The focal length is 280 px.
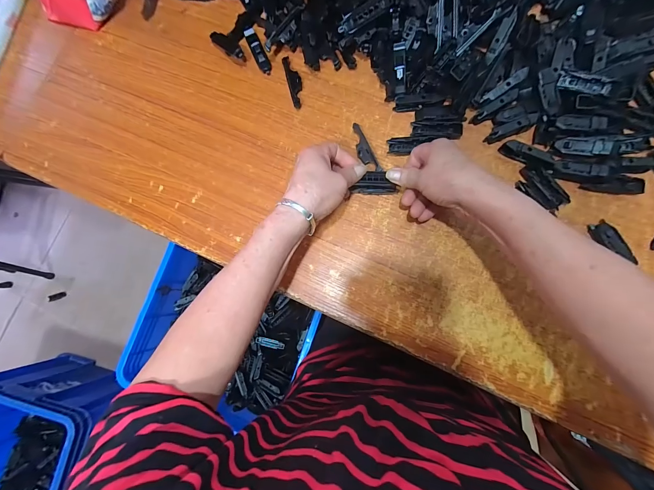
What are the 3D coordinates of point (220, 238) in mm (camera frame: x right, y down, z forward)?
(-152, -9, 406)

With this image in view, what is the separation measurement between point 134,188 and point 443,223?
45.3 centimetres

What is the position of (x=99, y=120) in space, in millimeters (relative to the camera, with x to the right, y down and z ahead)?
(-351, -193, 439)

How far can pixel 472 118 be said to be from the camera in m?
0.391

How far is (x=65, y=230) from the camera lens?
1.057m

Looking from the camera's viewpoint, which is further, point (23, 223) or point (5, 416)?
point (23, 223)

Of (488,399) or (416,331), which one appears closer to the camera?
(416,331)

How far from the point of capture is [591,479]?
24.72 inches

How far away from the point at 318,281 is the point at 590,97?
1.340 feet

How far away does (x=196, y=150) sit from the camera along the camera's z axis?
0.428 m

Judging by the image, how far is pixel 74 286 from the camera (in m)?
1.010

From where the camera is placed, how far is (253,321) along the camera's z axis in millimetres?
288

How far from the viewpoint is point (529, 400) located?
0.335 meters

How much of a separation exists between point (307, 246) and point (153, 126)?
0.306 m

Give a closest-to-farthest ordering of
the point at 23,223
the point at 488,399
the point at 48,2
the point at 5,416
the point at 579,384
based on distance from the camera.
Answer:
the point at 579,384
the point at 488,399
the point at 48,2
the point at 5,416
the point at 23,223

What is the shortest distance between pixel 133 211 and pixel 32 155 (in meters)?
0.192

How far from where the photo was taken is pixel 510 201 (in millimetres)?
256

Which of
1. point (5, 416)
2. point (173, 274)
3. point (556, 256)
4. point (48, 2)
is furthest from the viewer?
point (5, 416)

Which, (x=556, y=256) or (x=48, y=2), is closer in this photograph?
(x=556, y=256)

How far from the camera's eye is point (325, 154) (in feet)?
1.096

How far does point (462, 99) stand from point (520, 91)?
0.081 m

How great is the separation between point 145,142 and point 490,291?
0.534 m

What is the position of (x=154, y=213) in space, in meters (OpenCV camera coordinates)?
(-0.255, -0.046, 0.420)
